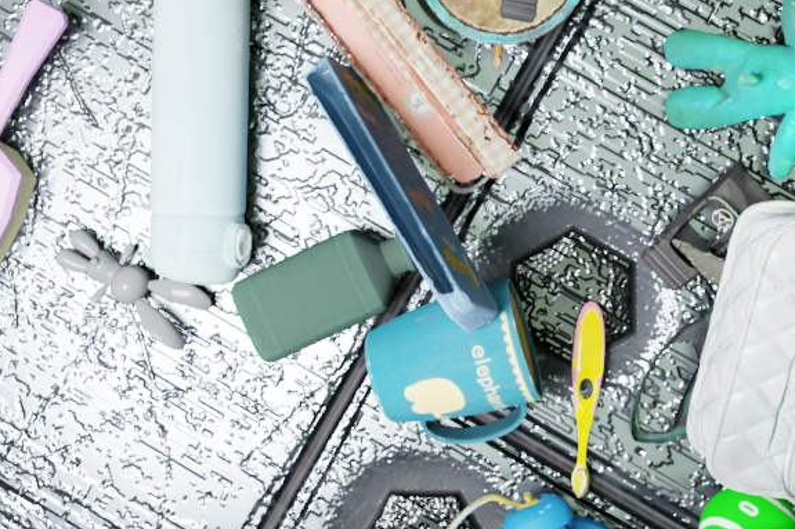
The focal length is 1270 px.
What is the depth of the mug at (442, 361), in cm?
85.0
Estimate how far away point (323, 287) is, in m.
0.829
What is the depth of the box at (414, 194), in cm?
81.8
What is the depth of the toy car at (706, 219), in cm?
84.8
